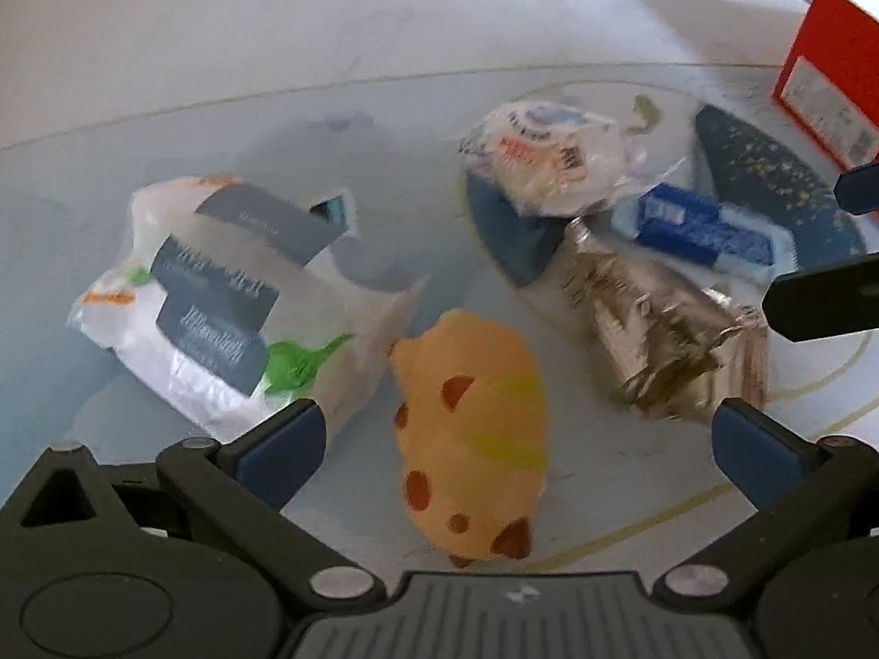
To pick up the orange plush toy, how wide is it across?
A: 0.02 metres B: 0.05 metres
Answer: B
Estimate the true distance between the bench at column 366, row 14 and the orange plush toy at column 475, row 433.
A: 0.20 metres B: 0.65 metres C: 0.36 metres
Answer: C
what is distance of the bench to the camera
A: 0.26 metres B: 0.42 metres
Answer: B
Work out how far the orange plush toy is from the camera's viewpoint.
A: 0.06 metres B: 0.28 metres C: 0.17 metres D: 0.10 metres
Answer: C
